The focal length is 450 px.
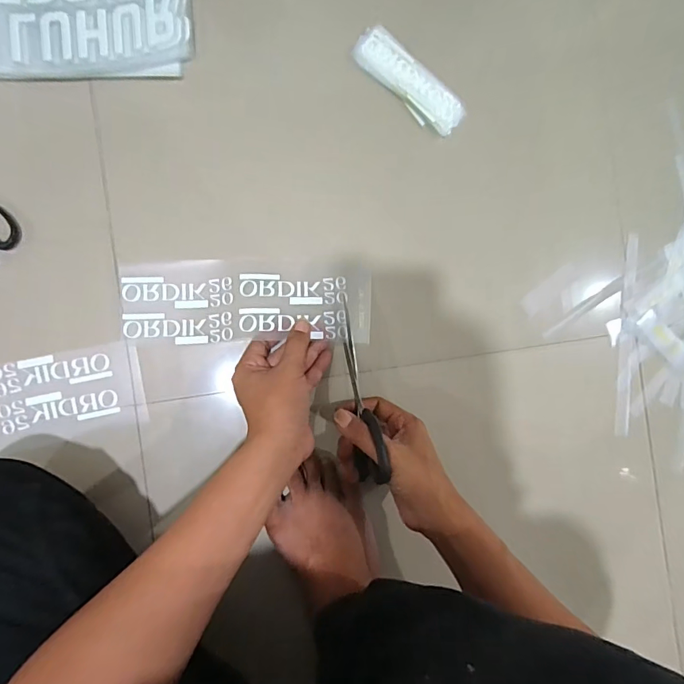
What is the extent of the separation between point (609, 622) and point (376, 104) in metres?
0.668

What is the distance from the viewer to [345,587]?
0.438m

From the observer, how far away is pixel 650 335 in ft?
1.834

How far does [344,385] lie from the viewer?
1.690 ft

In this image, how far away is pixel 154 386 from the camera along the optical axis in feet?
1.794

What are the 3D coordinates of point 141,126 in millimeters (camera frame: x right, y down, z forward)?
(-215, -231, 479)

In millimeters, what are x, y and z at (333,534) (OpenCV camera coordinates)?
(-9, 201, 468)

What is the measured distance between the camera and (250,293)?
48.8 centimetres

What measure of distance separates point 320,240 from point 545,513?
42.1 cm

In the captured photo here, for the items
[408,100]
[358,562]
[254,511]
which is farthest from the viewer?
[408,100]

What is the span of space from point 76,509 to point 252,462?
162mm

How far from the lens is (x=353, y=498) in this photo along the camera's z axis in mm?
499

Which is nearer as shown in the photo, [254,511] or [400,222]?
[254,511]

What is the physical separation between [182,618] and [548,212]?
54.8 cm

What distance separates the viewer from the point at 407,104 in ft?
1.686

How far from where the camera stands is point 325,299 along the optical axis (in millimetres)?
494

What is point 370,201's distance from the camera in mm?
528

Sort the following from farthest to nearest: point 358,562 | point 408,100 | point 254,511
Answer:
point 408,100 > point 358,562 > point 254,511

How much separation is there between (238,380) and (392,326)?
0.641 ft

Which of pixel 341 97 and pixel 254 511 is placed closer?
pixel 254 511

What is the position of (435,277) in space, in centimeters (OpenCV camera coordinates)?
(11.1, -7.7, 53.2)

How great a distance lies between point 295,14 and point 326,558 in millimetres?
583
